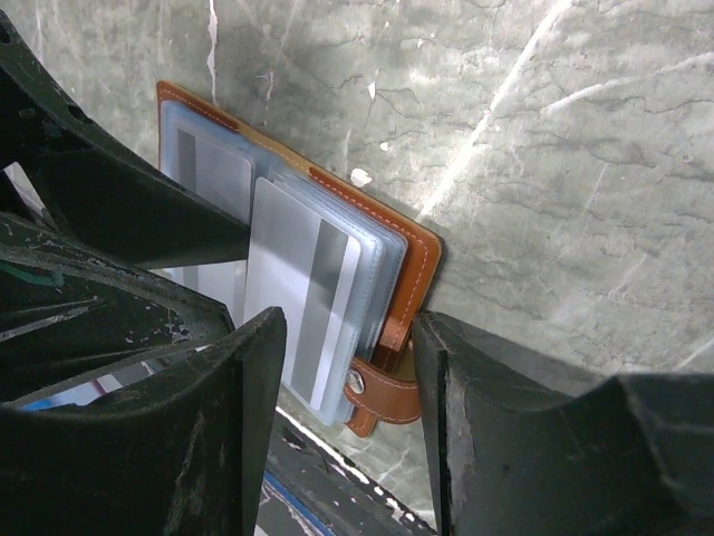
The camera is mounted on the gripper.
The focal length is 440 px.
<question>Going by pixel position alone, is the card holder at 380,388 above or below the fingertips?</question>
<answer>below</answer>
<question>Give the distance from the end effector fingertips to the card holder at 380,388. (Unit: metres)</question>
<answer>approximately 0.029 metres</answer>
